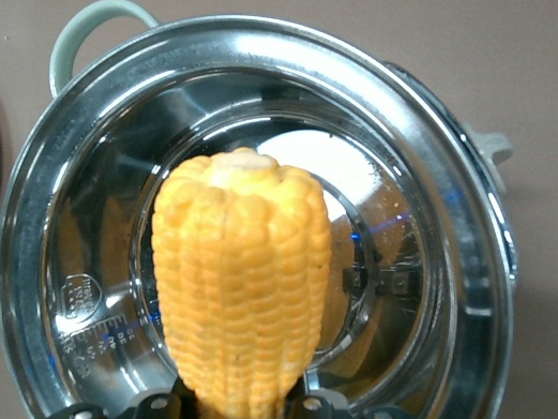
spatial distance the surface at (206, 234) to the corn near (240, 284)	1.5 centimeters
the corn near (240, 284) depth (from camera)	9.8 centimeters
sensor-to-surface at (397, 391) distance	18.6 centimeters
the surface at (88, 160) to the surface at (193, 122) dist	5.2 centimeters
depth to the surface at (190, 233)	9.6 centimeters
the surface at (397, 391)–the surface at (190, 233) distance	14.0 centimeters
